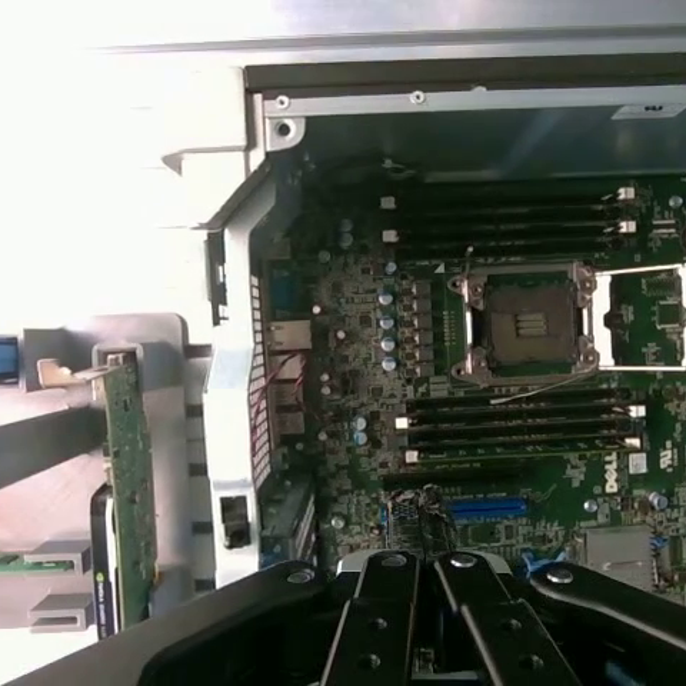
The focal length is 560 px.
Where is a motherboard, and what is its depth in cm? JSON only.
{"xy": [505, 363], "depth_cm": 35.9}
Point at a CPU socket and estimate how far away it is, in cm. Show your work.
Location: (528, 317)
Edge pixels: (463, 326), (590, 322)
Size in the image = √((590 - 463)² + (326 - 322)²) = 127 px
True size ≈ 8.2 cm
Distance = focal length · true size / size in the image = 560 · 8.2 / 127 = 36.2 cm
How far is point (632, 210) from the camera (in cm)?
35.2
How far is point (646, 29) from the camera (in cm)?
36.9
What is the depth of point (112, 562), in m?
0.295
